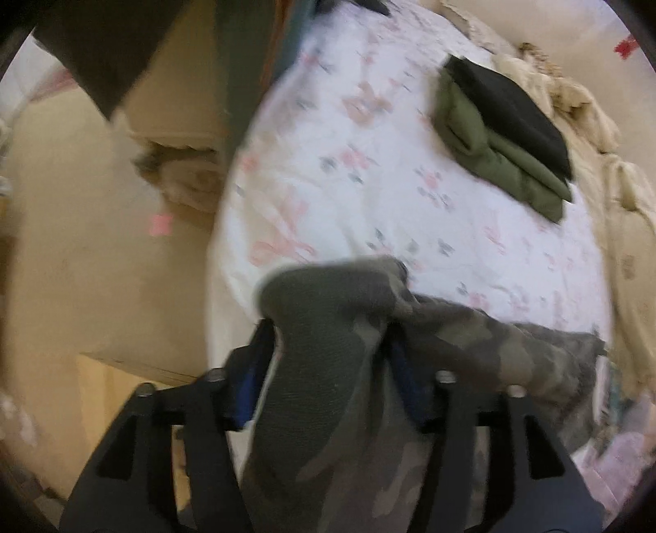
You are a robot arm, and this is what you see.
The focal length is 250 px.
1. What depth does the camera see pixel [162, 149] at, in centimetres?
54.4cm.
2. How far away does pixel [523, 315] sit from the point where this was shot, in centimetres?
23.6cm.
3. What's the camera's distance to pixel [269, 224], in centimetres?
16.8cm.
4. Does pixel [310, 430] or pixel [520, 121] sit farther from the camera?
Pixel [520, 121].
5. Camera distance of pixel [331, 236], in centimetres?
17.5cm.
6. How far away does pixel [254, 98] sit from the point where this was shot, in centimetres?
19.2cm.
